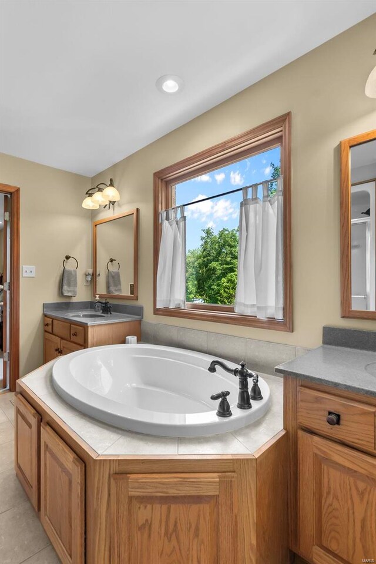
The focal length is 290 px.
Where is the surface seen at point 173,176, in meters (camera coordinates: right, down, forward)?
(-0.13, -0.94, 2.59)

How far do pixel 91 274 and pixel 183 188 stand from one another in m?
1.70

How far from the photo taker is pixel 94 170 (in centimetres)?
343

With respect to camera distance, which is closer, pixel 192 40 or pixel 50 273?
pixel 192 40

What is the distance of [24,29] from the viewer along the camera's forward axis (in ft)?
5.05

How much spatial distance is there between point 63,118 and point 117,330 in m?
1.83

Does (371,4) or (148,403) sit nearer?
(371,4)

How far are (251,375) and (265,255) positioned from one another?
0.79 metres

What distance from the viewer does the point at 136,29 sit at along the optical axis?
1529 mm

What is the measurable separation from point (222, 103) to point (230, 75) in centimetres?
27

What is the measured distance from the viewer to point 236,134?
2.04 meters

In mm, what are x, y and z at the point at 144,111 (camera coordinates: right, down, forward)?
(-340, -1322, 2260)

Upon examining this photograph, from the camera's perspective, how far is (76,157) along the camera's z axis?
309 cm

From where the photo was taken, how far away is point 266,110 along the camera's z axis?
1.88m

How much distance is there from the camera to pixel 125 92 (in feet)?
6.66

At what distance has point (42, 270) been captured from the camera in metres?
3.24

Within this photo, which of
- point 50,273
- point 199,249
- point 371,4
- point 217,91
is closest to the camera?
point 371,4

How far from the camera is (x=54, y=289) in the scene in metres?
3.35

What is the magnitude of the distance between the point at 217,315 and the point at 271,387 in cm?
68

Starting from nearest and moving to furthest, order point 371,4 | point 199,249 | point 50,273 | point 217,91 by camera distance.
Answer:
1. point 371,4
2. point 217,91
3. point 199,249
4. point 50,273

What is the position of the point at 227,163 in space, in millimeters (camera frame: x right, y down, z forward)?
(298, -906, 2215)

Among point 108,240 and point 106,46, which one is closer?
point 106,46

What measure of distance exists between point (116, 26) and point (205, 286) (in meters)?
1.70
